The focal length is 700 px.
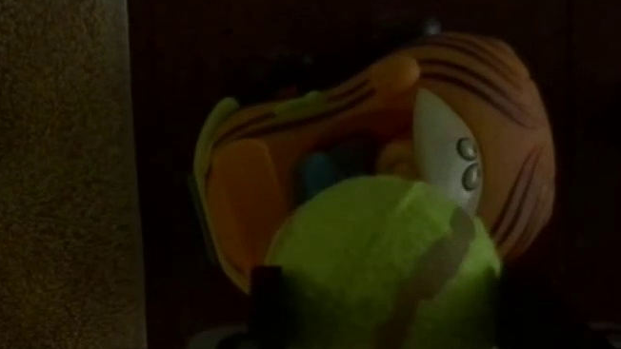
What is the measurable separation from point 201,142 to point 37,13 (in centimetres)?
7.2

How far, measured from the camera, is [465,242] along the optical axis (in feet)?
0.532

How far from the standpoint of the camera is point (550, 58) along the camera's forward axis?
276 mm

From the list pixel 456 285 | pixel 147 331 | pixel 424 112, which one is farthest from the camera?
pixel 147 331

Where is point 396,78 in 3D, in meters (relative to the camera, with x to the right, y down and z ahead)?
(0.025, -0.028, 0.211)

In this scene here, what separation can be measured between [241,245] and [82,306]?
3.08 inches

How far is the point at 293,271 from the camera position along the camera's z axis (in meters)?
0.163

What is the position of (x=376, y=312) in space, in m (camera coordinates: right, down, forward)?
(0.015, 0.031, 0.156)

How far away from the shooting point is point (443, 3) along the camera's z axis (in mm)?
268

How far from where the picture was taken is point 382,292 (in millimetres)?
156

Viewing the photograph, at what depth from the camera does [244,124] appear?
21.7 cm

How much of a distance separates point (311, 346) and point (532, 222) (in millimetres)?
97

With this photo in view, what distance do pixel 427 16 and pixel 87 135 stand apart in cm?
13.2

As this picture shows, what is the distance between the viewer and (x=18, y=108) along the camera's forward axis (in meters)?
0.240

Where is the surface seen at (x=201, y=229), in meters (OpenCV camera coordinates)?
(-0.040, 0.021, 0.255)

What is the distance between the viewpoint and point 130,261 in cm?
25.0

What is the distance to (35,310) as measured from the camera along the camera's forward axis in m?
0.244

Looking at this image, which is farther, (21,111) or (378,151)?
(21,111)

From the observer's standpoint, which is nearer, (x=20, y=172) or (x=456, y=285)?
(x=456, y=285)

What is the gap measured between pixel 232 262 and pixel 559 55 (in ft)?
0.502

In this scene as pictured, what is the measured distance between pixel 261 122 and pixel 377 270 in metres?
0.076

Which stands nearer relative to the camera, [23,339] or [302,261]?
[302,261]

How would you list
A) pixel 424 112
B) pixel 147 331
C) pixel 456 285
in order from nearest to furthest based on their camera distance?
pixel 456 285 → pixel 424 112 → pixel 147 331
